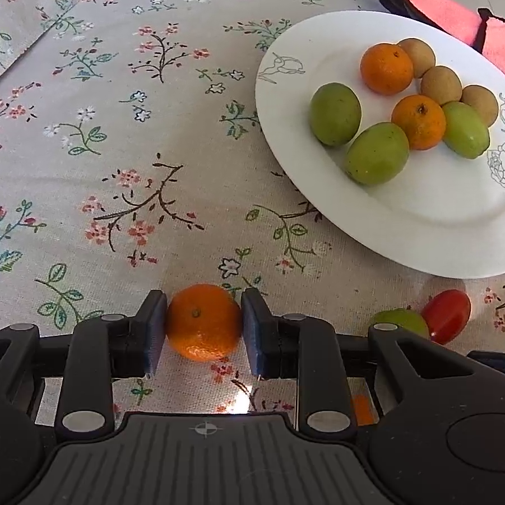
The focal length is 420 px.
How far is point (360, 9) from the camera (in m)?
0.303
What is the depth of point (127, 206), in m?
0.197
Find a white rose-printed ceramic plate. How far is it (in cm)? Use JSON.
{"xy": [459, 238], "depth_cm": 18.2}
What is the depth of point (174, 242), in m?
0.189
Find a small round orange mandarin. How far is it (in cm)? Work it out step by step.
Position in the image: (203, 320)
Edge pixels: (204, 283), (204, 362)
Apparent span = 362 - 283 = 79 px
True span ~ 2.9 cm
Distance from the camera = focal length * true span / apparent span = 420 * 2.9 / 79 = 15.4 cm
